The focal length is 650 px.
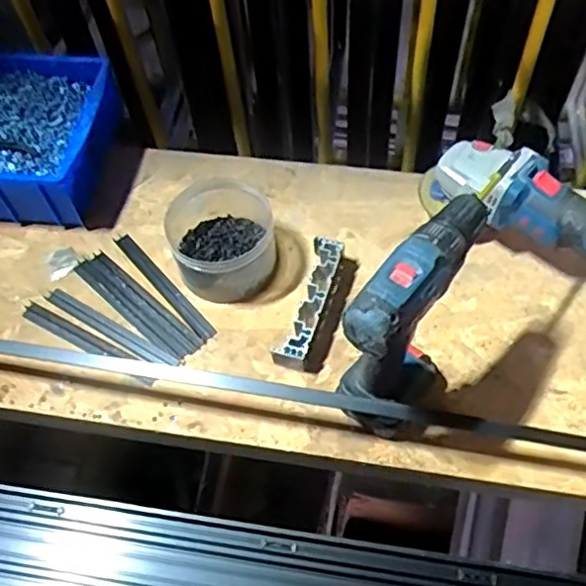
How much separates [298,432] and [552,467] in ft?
0.818

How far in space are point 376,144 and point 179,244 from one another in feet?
2.590

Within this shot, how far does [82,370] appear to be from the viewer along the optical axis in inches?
27.15

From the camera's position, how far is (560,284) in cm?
72.2

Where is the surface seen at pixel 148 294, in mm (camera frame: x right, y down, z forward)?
(-161, 3, 731)

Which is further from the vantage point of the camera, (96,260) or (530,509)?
(530,509)

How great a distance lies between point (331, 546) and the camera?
567 mm

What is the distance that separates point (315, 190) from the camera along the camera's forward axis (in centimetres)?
81.4

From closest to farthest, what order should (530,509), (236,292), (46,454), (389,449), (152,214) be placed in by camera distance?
(389,449) → (236,292) → (152,214) → (530,509) → (46,454)

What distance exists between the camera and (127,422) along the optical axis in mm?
662

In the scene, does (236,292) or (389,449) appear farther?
(236,292)

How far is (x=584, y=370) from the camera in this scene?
66.4 centimetres

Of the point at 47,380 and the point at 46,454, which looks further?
the point at 46,454

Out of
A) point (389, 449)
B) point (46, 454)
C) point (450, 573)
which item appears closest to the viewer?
point (450, 573)

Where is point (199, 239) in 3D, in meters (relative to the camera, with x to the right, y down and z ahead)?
(-0.108, -0.061, 0.759)

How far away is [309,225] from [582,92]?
134.9 cm

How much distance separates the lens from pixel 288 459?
0.646 meters

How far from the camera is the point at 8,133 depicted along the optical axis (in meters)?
0.813

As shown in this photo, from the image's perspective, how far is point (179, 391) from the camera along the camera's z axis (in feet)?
2.188

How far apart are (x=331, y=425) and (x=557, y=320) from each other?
27.3cm

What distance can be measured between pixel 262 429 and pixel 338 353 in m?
0.116

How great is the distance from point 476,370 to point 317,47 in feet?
2.020

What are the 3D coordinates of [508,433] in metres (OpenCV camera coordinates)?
(0.197, 0.129, 0.580)
